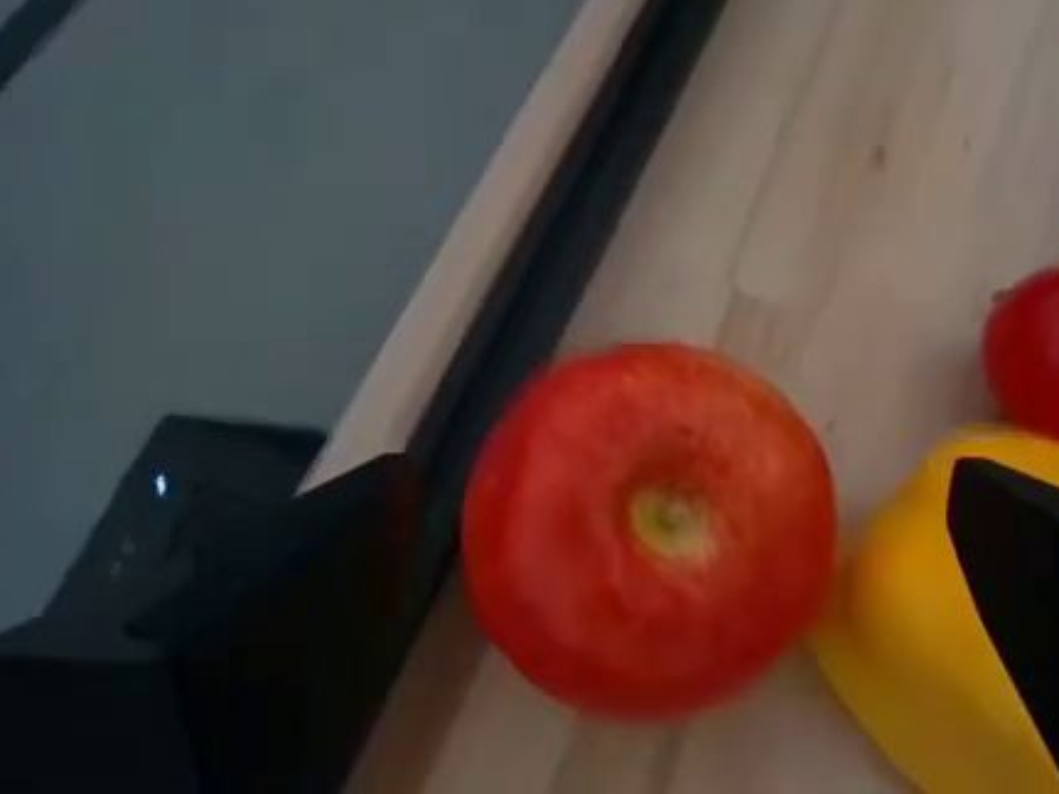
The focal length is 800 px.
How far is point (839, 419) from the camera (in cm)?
20.6
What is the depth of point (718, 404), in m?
0.138
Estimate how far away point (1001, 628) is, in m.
0.096
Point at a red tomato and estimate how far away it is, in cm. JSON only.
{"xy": [652, 485], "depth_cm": 13.2}
